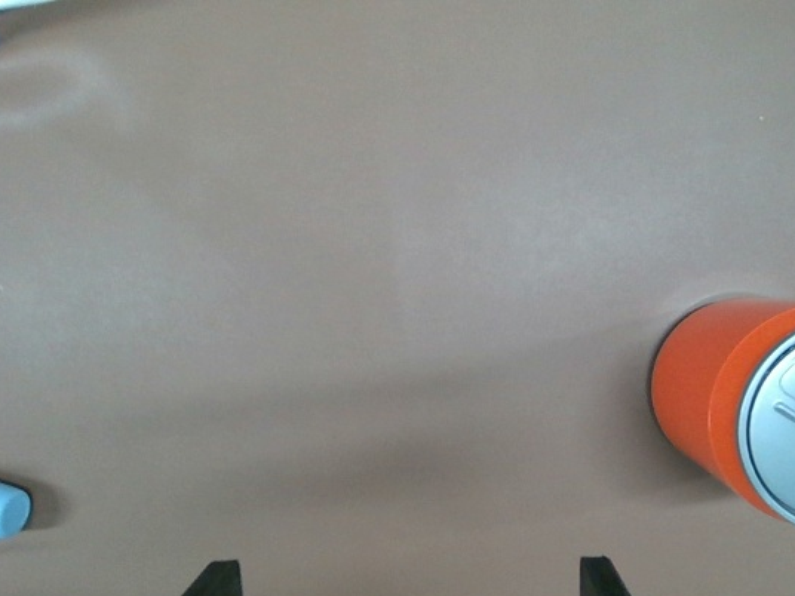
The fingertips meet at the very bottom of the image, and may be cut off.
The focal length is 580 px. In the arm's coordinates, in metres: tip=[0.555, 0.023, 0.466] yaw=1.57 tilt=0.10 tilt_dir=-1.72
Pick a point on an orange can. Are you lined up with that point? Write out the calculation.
Orange can: pixel (791, 399)
Spot straight below the gripper: (477, 368)
Offset right in the picture ≈ 0.241 m
Offset up in the picture ≈ -0.002 m
Picture right, in the arm's axes = (cos(yaw), sin(yaw)) = (cos(1.57), sin(1.57)) = (0.001, 1.000)
Picture up, in the arm's axes = (-sin(yaw), cos(yaw)) = (-1.000, 0.001)
Move = offset right × picture right + offset up × picture up = 0.241 × (0.001, 1.000) + (-0.002) × (-1.000, 0.001) = (0.002, 0.241) m
Goal = tip + move = (0.555, 0.023) + (0.002, 0.241) = (0.557, 0.264) m
Length of the move = √(0.002² + 0.241²) = 0.241 m
Lined up (within 0.02 m)? 0.241 ≥ 0.02, so no
